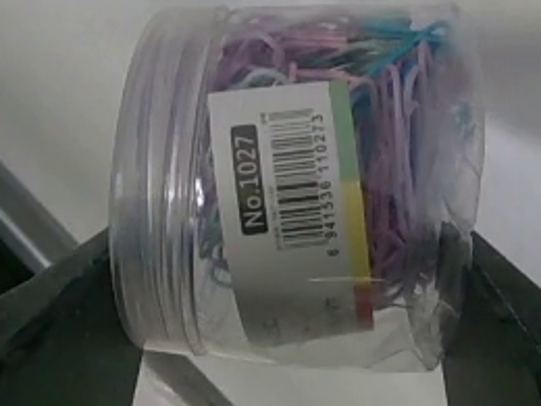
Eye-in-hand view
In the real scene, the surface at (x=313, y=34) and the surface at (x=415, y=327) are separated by 4.4 cm, point to point.
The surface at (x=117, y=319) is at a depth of 12.7 cm.
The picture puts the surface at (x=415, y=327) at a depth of 11.7 cm.
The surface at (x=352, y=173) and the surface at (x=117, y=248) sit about 3.6 cm from each other.
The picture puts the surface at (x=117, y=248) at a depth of 11.9 cm.
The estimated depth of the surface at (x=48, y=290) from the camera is 10.9 cm.
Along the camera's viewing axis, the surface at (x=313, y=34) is 11.6 cm out.
